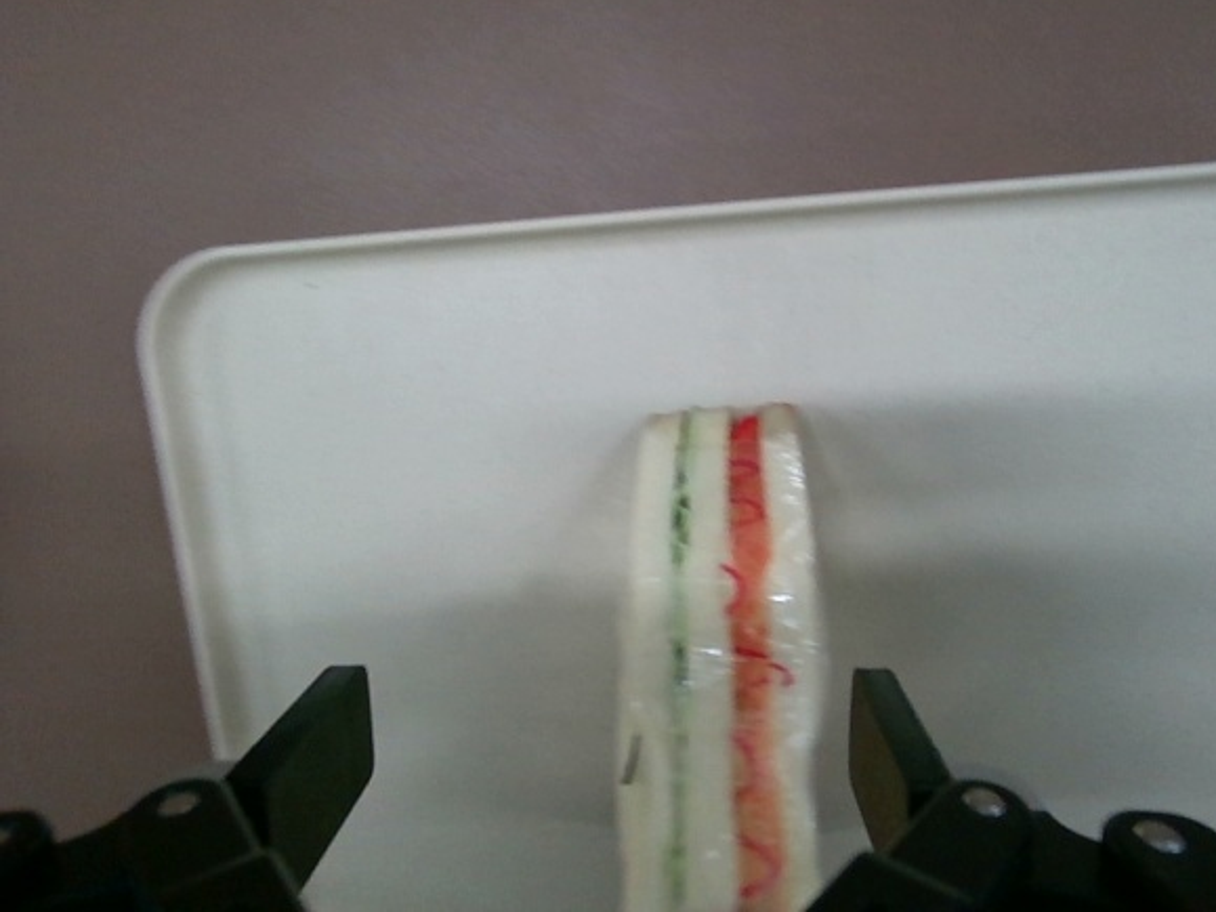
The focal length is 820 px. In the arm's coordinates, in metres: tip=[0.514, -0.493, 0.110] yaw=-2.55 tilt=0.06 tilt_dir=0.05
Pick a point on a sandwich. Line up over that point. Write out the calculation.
Sandwich: pixel (721, 620)
Spot straight below the gripper: (633, 618)
Gap right in the picture ≈ 0.021 m
Gap up in the picture ≈ 0.002 m
Picture right, in the arm's axes = (cos(yaw), sin(yaw)) = (cos(-2.55), sin(-2.55)) = (-0.830, -0.558)
Picture up, in the arm's axes = (-sin(yaw), cos(yaw)) = (0.558, -0.830)
Move = gap right × picture right + gap up × picture up = 0.021 × (-0.830, -0.558) + 0.002 × (0.558, -0.830) = (-0.016, -0.013) m
Goal = tip + move = (0.514, -0.493) + (-0.016, -0.013) = (0.498, -0.506) m
Distance to move = √((-0.016)² + (-0.013)²) = 0.021 m
Already lined up (within 0.02 m)? 0.021 ≥ 0.02, so no
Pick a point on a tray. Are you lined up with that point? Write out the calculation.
Tray: pixel (421, 431)
Spot straight below the gripper: (633, 618)
Gap right in the picture ≈ -0.077 m
Gap up in the picture ≈ 0.034 m
Picture right, in the arm's axes = (cos(yaw), sin(yaw)) = (cos(-2.55), sin(-2.55)) = (-0.830, -0.558)
Picture up, in the arm's axes = (-sin(yaw), cos(yaw)) = (0.558, -0.830)
Move = gap right × picture right + gap up × picture up = -0.077 × (-0.830, -0.558) + 0.034 × (0.558, -0.830) = (0.083, 0.015) m
Goal = tip + move = (0.514, -0.493) + (0.083, 0.015) = (0.597, -0.478) m
Distance to move = √(0.083² + 0.015²) = 0.084 m
Lined up (within 0.02 m)? 0.084 ≥ 0.02, so no
